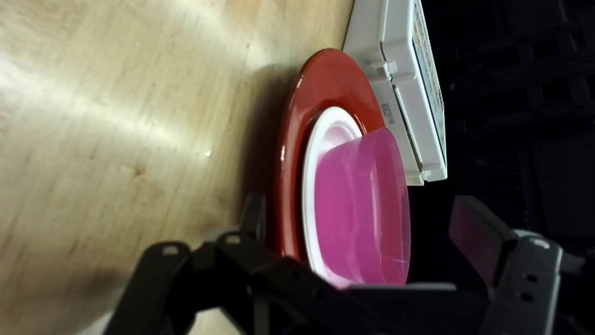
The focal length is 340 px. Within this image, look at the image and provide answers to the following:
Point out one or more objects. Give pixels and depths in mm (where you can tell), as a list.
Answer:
- translucent pink bowl (353, 199)
- red plate (335, 76): 247 mm
- white dish (308, 186): 185 mm
- white case (395, 93): 339 mm

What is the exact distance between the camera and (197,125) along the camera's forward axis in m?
0.152

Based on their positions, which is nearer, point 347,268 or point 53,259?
point 53,259

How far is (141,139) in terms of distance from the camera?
12.6 cm

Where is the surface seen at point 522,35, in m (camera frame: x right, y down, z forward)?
(0.711, -0.418, 1.078)

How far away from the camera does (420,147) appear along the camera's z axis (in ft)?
1.298

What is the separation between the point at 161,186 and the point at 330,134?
13.8cm

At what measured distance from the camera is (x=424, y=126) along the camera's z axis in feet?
1.217

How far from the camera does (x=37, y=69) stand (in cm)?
9.8

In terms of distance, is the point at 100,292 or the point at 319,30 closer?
the point at 100,292

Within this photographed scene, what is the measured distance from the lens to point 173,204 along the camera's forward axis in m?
0.136

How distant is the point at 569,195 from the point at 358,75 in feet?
2.810

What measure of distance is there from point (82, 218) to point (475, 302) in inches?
4.54

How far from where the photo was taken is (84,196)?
10.6 centimetres

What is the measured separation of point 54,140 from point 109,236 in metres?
0.034

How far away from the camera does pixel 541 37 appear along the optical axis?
3.451ft

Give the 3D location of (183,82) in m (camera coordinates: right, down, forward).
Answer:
(-0.049, -0.037, 0.147)

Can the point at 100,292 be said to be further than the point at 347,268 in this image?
No
